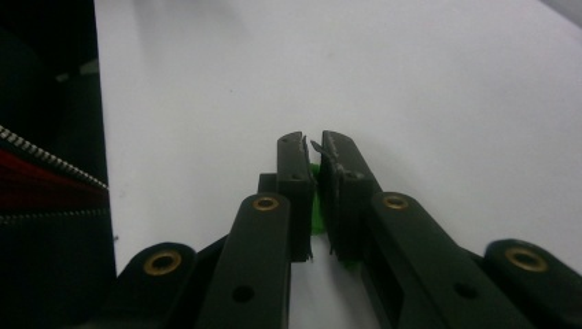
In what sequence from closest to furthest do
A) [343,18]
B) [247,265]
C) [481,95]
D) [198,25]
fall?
[247,265]
[481,95]
[343,18]
[198,25]

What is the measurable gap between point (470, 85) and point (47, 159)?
0.590 feet

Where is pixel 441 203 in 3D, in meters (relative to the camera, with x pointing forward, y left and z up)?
(0.097, -0.050, -0.013)

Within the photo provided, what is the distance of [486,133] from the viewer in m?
0.103

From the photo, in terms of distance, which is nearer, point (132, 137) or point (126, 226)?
point (126, 226)

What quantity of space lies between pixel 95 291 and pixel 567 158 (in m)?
0.174

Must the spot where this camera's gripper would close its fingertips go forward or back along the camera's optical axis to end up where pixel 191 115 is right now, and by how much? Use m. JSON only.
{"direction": "forward", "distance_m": 0.031}

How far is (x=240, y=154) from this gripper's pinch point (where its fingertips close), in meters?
0.035

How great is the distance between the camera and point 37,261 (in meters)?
0.127

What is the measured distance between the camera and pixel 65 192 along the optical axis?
0.456 feet

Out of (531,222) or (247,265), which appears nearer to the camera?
(247,265)

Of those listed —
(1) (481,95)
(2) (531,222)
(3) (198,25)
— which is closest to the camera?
(2) (531,222)

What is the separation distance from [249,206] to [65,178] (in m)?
0.114

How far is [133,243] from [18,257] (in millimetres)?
57

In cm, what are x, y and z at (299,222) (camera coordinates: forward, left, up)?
(8.0, -0.3, -1.5)

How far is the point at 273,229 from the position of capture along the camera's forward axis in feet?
0.211

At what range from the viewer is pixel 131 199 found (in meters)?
0.130

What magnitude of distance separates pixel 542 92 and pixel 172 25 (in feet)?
0.617

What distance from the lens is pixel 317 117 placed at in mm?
124

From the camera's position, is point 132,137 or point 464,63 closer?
point 464,63

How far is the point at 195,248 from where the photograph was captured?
11.2cm

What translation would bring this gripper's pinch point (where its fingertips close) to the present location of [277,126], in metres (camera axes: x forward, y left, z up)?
(0.015, 0.014, 0.025)

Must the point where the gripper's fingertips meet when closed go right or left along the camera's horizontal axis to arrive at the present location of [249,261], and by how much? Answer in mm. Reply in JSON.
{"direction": "left", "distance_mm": 17}

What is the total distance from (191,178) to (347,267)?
0.073 metres

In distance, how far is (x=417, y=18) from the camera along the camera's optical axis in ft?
0.440

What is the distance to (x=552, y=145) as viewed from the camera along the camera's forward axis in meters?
0.096

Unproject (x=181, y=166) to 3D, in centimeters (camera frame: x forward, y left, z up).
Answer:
(13.1, 4.8, -0.1)
